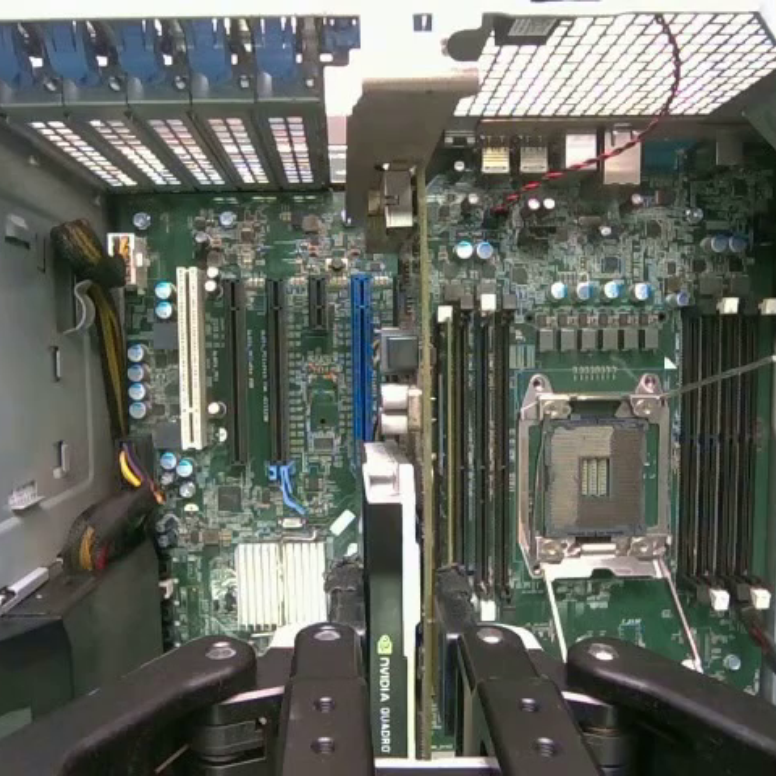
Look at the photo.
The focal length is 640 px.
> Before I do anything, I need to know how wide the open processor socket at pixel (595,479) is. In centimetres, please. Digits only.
7.7
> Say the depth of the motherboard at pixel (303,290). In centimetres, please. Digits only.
31.2
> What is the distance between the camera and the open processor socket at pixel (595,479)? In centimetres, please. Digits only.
31.9
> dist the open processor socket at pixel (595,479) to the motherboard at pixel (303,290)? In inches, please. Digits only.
6.8
